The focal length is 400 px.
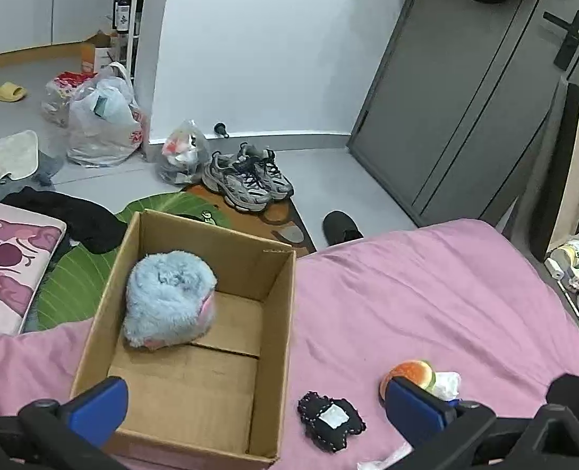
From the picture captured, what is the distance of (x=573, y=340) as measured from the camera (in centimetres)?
53.6

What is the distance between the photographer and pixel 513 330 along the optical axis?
50.8 centimetres

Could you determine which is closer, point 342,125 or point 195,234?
point 195,234

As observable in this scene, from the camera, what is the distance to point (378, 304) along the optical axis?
475 mm

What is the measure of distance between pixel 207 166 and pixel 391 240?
799mm

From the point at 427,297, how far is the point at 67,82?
144.5cm

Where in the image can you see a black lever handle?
[568, 38]

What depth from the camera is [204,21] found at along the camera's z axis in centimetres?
105.1

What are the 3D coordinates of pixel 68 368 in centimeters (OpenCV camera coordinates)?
(-20.0, 11.7, 30.4)

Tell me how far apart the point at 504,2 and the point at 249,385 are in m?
1.338

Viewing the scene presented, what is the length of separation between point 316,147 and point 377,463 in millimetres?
1472

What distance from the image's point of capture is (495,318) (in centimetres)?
51.4

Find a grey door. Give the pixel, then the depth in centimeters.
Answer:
(474, 90), 118.2 centimeters

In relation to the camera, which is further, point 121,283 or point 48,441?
point 121,283

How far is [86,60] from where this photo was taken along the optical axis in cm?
137.5

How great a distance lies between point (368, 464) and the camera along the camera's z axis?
305 mm

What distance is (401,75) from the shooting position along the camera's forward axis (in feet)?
4.718

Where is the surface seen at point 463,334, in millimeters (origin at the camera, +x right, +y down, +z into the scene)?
(228, 123, 467)

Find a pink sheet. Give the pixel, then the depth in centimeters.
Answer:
(421, 293), 50.8 centimeters

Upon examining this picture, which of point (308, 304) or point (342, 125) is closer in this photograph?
point (308, 304)

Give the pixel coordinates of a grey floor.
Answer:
(315, 170)
